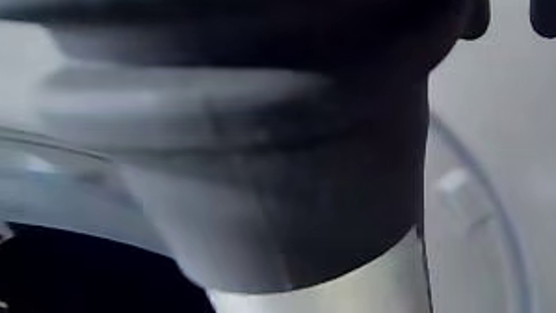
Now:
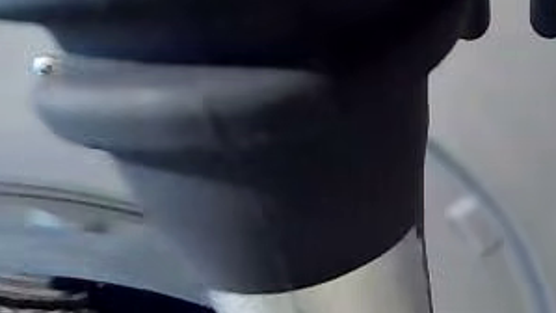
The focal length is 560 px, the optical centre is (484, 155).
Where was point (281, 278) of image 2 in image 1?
on the gripper
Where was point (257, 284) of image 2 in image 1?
on the gripper
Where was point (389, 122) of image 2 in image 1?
on the gripper
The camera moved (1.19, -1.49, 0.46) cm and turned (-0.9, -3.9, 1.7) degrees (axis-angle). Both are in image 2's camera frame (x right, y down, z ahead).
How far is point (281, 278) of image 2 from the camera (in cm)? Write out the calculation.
In image 1: it moves with the camera, so can't triangulate
Depth by eye ≈ 7.0 cm
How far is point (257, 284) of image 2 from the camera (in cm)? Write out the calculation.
In image 1: it moves with the camera, so can't triangulate
Depth by eye ≈ 7.1 cm
